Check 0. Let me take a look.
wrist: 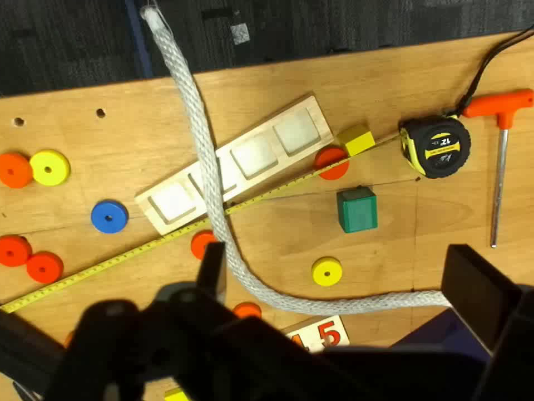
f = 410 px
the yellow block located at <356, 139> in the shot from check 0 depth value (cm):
40.7
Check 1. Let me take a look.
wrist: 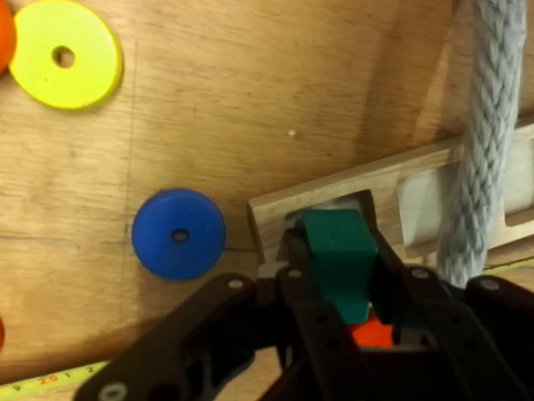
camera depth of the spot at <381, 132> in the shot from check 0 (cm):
43.6
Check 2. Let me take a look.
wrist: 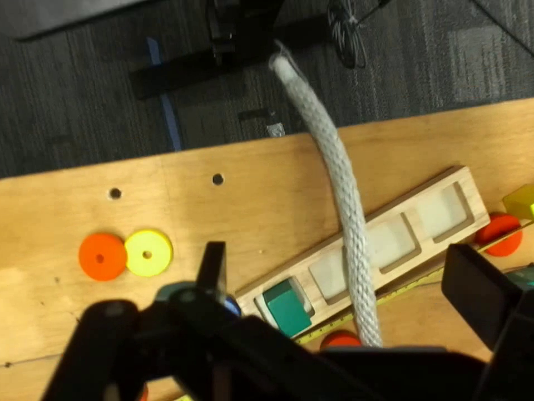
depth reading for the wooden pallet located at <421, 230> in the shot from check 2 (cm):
33.0
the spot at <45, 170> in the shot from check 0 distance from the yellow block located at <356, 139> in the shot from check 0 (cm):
31.4
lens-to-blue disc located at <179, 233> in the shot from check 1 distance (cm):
16.5
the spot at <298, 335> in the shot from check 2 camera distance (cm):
33.5
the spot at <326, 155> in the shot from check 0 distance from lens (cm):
43.1
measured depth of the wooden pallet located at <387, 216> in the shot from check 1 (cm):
17.3
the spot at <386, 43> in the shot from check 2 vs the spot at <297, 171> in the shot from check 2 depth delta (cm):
87.5
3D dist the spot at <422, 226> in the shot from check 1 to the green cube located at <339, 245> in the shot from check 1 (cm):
5.5
